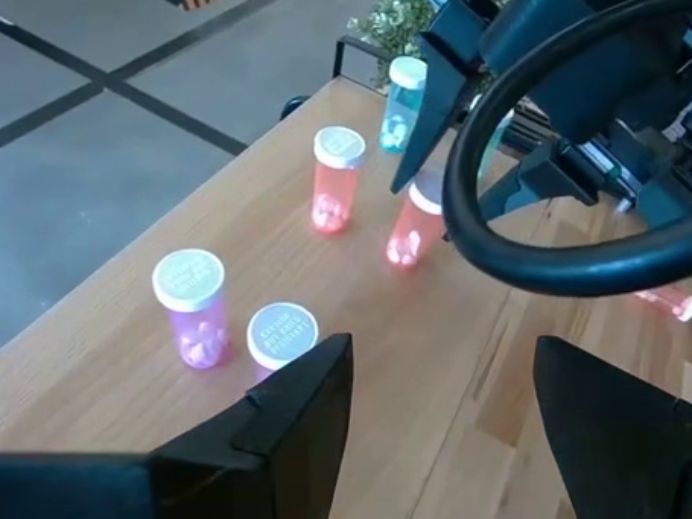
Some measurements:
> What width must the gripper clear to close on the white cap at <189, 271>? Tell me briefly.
0.026m, roughly.
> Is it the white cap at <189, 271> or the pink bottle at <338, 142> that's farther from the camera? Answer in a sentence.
The pink bottle, it's more distant.
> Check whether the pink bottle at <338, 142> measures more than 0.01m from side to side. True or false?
True
